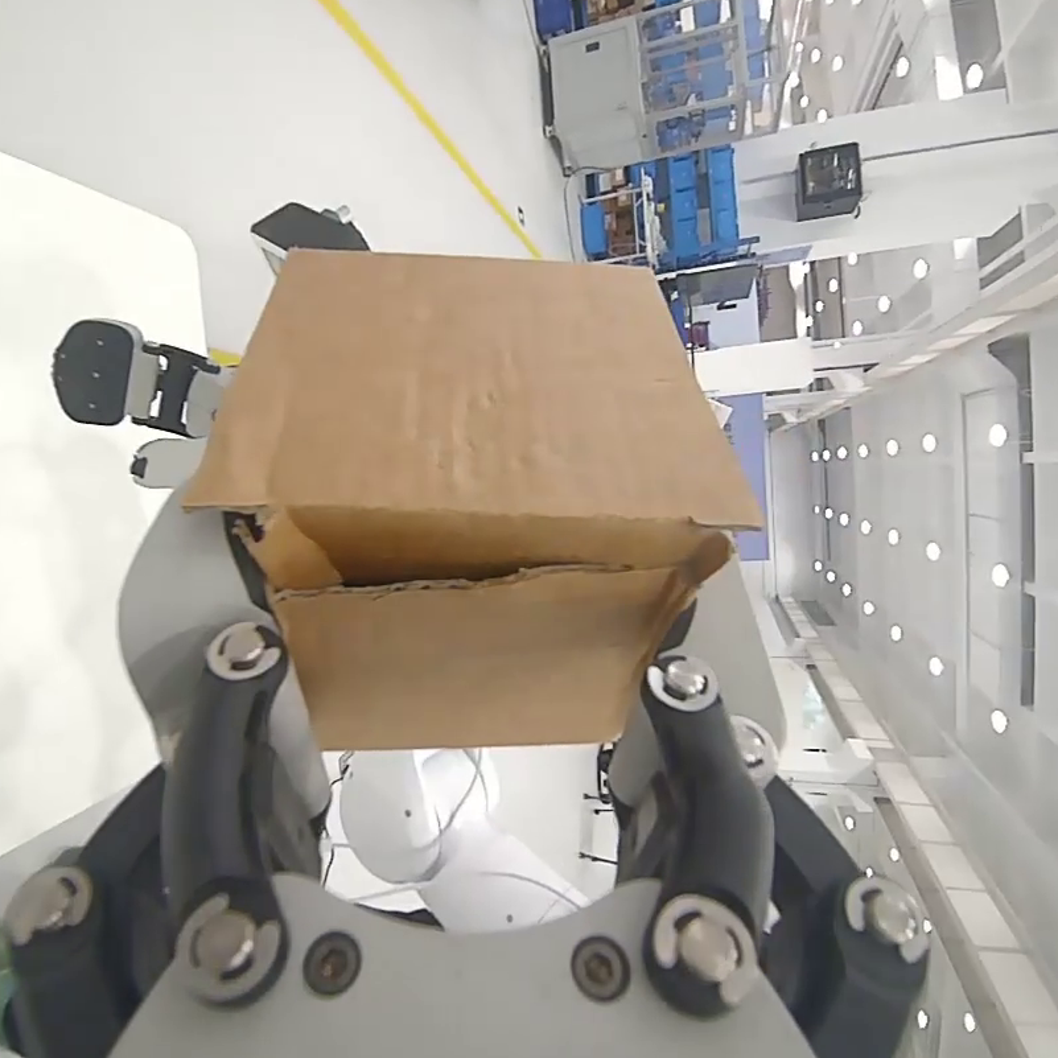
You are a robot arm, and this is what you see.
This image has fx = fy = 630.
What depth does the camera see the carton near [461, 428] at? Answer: 10.3 cm.
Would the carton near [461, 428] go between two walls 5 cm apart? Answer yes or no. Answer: No.
